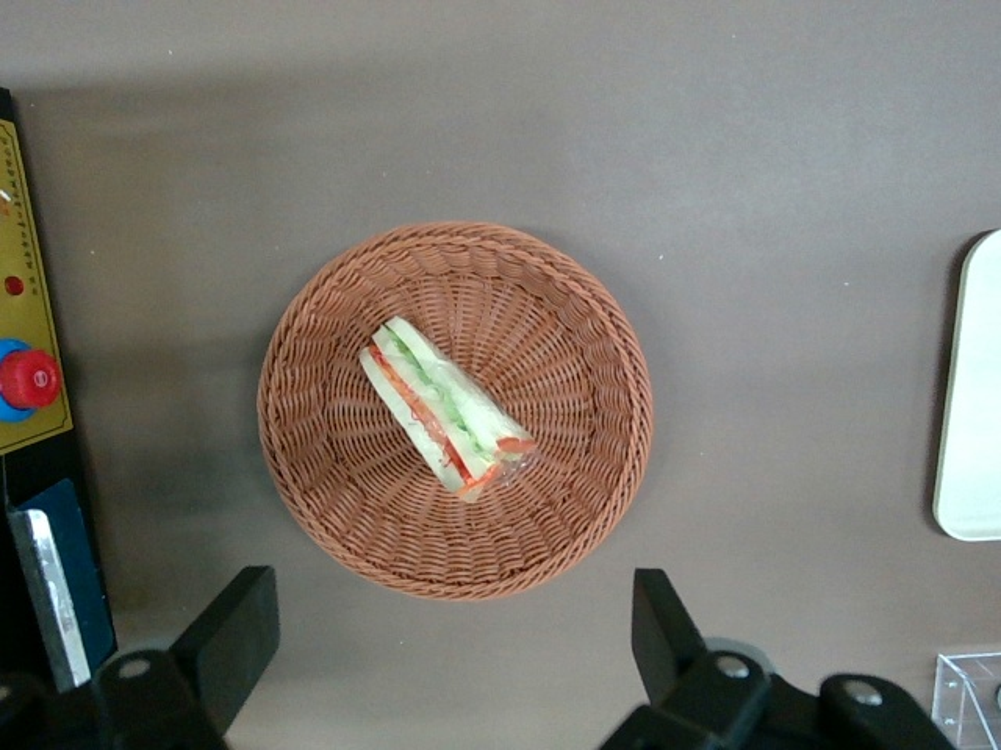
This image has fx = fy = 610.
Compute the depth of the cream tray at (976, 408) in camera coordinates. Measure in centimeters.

51

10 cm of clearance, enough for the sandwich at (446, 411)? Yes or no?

yes

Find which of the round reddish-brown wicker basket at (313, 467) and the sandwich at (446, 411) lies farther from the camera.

round reddish-brown wicker basket

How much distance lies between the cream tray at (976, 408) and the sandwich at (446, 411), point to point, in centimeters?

45

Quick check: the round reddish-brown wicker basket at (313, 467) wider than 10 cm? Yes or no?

yes

